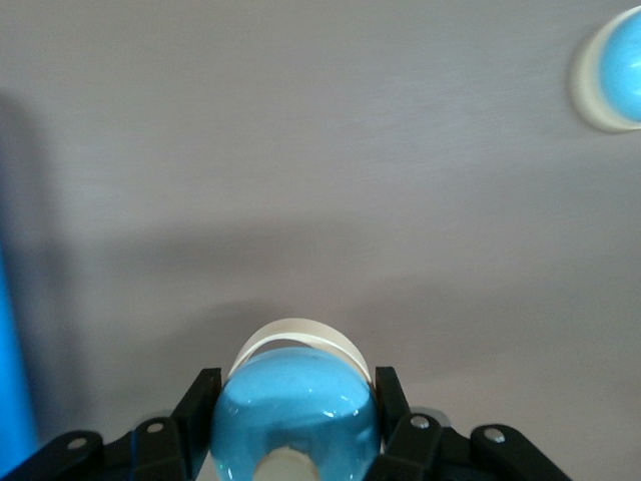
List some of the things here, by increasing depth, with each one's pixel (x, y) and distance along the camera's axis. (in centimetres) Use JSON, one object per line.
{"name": "blue plastic object", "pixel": [310, 402], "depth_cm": 11.9}
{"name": "white ring", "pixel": [316, 335], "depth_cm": 14.5}
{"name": "white ring", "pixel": [587, 94], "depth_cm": 21.4}

